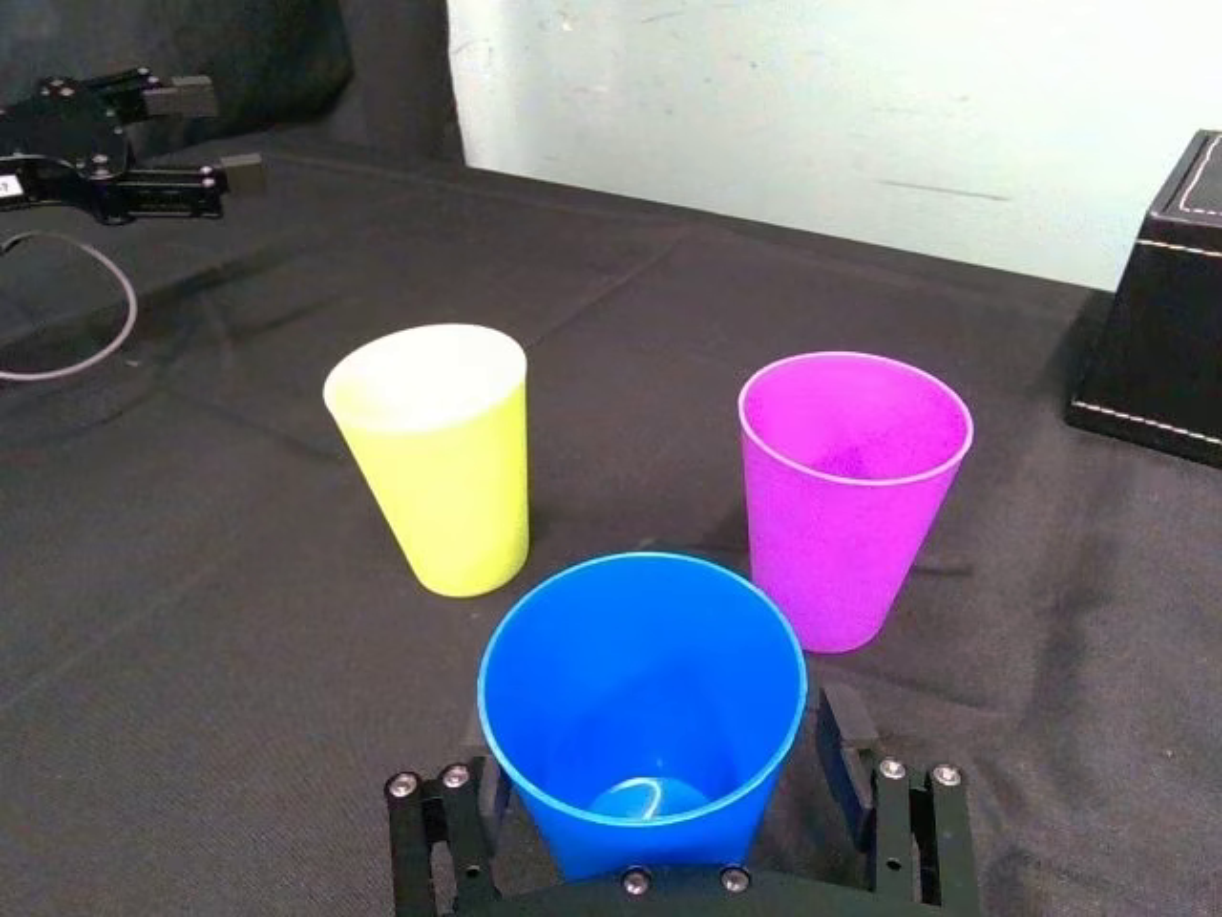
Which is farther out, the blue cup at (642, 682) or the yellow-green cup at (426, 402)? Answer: The yellow-green cup.
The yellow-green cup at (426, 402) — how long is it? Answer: 93 mm.
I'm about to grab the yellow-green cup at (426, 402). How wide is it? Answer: 53 mm.
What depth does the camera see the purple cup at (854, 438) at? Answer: 250 mm.
